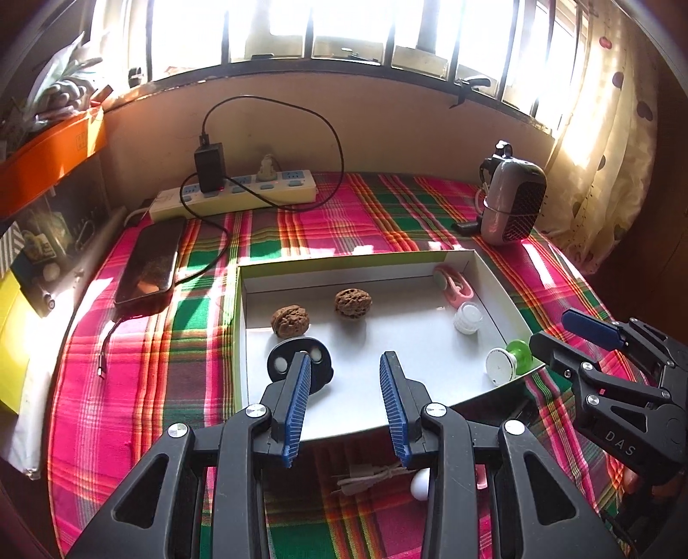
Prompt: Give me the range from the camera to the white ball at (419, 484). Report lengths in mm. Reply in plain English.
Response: I'd say 125 millimetres.

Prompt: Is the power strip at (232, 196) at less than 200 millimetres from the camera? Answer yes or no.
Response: no

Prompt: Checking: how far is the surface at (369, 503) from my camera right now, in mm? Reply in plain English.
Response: That's 129 millimetres.

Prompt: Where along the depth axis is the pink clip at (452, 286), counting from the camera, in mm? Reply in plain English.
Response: I'd estimate 245 millimetres.

